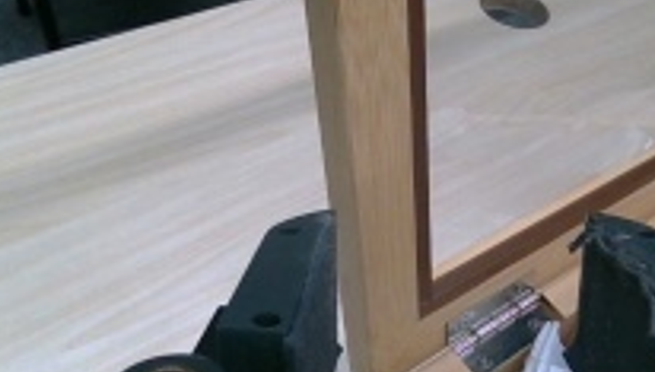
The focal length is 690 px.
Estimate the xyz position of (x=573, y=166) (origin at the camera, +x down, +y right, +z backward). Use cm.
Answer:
(-0.6, 8.0, -21.8)

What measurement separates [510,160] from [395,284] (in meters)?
0.052

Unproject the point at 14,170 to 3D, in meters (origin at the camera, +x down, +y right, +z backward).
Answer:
(-0.007, -0.143, -0.338)

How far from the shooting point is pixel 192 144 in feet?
1.175

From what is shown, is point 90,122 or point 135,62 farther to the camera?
point 135,62

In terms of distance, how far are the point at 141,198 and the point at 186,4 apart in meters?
1.255

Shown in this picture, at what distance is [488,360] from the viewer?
0.200 meters

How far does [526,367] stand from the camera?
7.91 inches

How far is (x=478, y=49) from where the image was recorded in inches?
6.70

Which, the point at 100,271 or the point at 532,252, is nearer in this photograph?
the point at 532,252

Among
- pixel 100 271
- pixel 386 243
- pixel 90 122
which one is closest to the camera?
pixel 386 243

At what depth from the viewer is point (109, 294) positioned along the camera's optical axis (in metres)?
0.294

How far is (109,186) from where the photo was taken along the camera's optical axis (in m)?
0.335

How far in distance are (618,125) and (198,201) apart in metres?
0.192

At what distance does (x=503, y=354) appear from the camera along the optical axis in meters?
0.202

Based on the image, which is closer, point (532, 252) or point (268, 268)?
point (268, 268)

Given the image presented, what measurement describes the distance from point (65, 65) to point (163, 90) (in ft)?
0.180

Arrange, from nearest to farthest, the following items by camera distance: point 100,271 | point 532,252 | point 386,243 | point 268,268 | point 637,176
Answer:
1. point 268,268
2. point 386,243
3. point 532,252
4. point 637,176
5. point 100,271

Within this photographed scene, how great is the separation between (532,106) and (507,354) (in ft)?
0.244

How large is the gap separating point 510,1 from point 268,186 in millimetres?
193

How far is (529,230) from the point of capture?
21.1cm

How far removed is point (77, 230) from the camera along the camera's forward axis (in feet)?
1.036

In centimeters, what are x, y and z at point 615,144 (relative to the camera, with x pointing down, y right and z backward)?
(-1.4, 9.9, -22.9)
